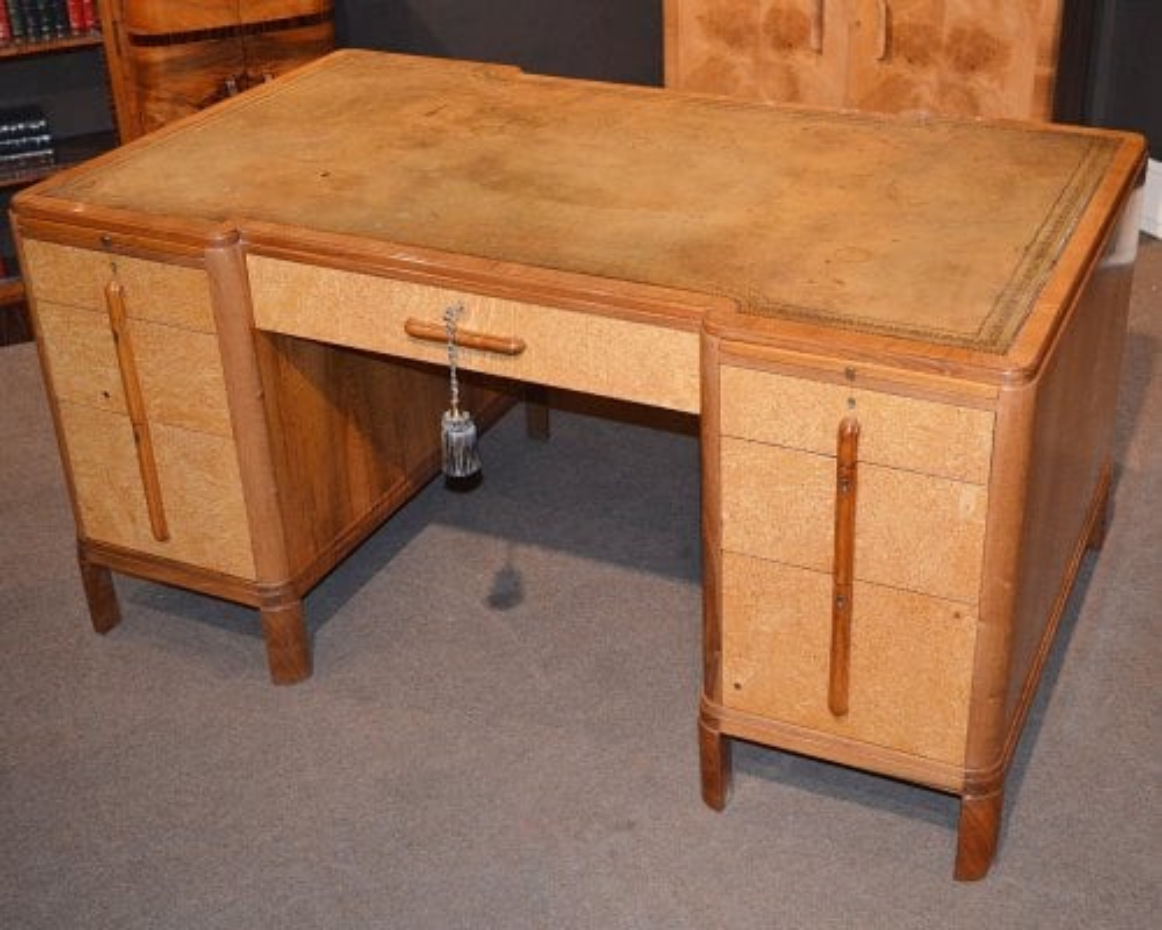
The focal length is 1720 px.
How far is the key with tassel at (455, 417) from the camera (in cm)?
256.4
